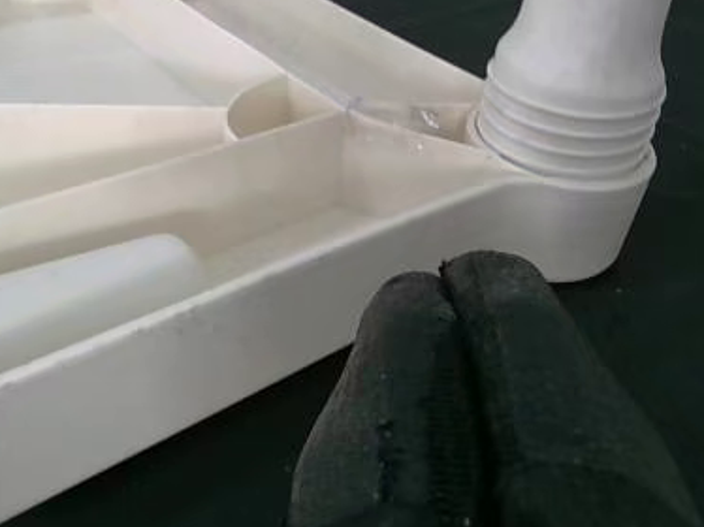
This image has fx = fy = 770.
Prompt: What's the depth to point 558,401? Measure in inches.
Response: 2.6 inches.

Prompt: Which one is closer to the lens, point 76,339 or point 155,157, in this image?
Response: Point 76,339.

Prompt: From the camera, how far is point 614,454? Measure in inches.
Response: 2.4 inches.

